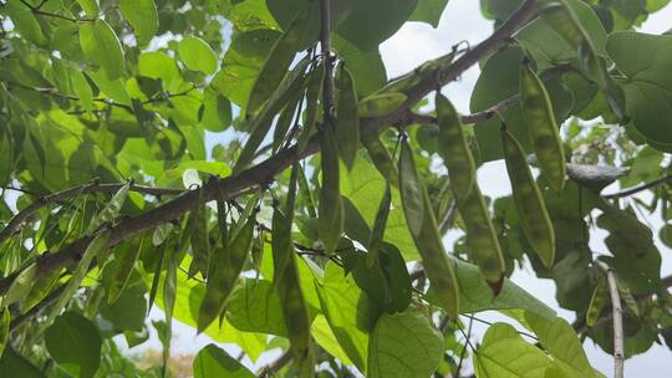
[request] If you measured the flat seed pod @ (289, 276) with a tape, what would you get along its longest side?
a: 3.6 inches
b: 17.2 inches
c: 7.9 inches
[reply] a
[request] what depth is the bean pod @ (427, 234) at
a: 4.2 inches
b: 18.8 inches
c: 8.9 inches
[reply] b
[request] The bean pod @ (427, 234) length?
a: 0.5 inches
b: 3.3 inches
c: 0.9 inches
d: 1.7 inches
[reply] b
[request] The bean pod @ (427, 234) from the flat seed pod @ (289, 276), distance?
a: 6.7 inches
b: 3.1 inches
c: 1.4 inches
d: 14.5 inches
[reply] b
